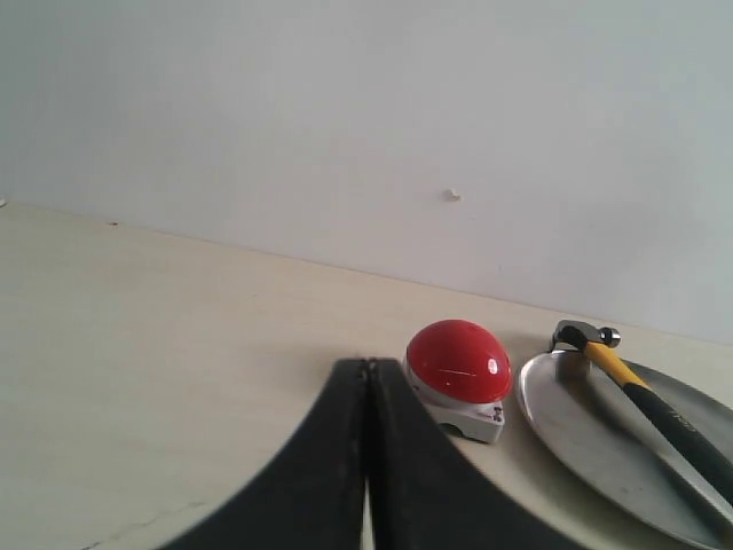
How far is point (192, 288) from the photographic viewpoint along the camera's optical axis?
23.31 inches

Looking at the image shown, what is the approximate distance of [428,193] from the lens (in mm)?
674

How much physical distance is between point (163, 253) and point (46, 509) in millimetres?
355

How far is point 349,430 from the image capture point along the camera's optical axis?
0.086 m

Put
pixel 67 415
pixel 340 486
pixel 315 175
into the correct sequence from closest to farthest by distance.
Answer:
pixel 340 486, pixel 67 415, pixel 315 175

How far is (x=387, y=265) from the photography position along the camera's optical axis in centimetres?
71.8

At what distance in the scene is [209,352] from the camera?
496 mm

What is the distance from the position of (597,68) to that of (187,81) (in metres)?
0.442

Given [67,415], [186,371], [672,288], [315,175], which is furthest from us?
[672,288]

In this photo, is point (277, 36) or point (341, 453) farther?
point (277, 36)

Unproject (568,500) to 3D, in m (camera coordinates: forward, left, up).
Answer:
(0.423, -0.152, -0.186)

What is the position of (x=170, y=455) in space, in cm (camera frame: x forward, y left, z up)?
(38.1, 13.0, -13.8)

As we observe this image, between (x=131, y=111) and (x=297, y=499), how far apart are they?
0.636m

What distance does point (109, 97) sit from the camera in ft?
2.028

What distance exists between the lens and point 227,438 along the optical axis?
40.6 centimetres

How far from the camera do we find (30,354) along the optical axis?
44.3cm

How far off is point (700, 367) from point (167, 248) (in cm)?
65.7

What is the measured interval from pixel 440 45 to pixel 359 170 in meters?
0.162

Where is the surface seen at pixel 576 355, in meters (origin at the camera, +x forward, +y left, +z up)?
(0.618, -0.232, -0.116)

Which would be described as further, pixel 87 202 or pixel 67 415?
pixel 87 202

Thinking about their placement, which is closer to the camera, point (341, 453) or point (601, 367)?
point (341, 453)

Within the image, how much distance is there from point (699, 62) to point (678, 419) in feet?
1.245

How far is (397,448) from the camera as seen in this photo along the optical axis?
0.267 feet
